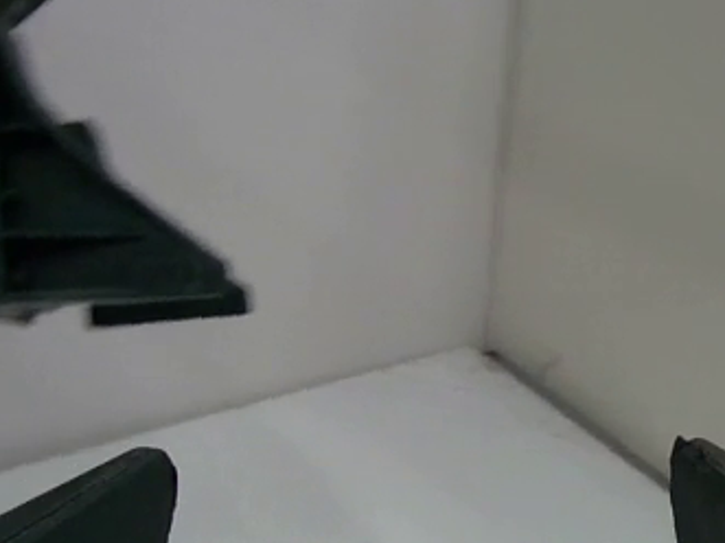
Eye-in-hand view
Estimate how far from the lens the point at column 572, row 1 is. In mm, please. Looks like 856 mm.
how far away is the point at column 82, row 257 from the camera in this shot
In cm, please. About 32.4 cm from the camera.
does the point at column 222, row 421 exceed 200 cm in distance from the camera no
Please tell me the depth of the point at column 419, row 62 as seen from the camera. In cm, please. The depth is 89.1 cm.
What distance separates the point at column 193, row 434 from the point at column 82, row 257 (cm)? About 57.0 cm, straight-line.
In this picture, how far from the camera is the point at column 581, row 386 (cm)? It's about 92.4 cm away.
